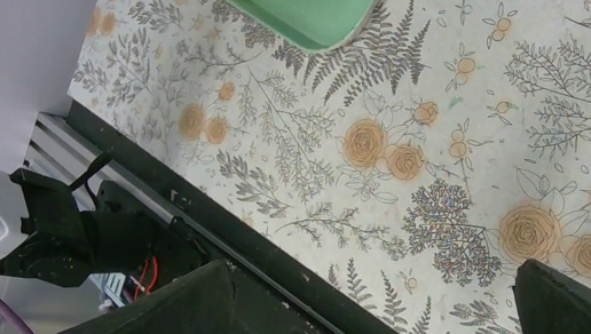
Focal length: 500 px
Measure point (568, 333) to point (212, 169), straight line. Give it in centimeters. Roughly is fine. 43 centimeters.
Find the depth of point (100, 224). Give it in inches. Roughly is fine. 20 inches.
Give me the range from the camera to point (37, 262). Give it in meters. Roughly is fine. 0.44 meters.
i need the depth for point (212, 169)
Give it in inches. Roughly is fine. 20 inches.
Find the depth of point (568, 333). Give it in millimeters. 97 millimeters.
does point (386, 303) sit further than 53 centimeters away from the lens No.
